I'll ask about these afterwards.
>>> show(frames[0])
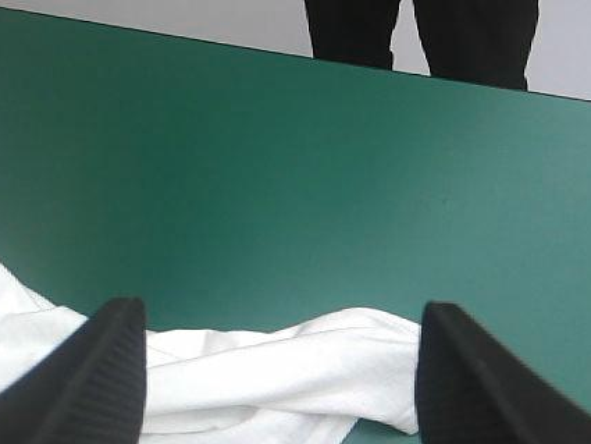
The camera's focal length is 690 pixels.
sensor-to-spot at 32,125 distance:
63.4 centimetres
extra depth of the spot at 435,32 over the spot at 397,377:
49.1 centimetres
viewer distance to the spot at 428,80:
64.4 centimetres
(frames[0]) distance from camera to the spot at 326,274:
53.9 centimetres
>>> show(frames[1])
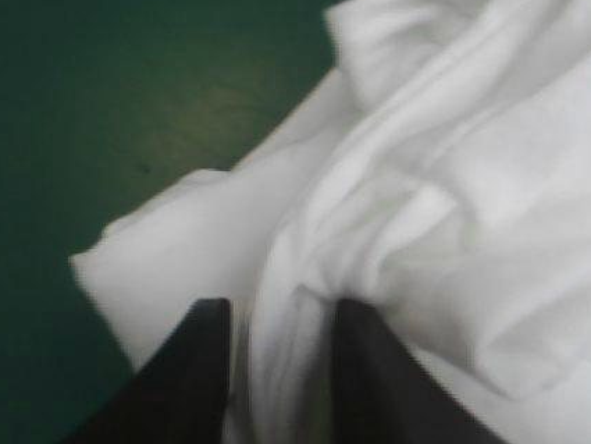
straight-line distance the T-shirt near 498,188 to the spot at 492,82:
1.9 centimetres
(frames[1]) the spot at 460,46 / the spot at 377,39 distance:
1.7 centimetres
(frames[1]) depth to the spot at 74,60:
16.9 centimetres
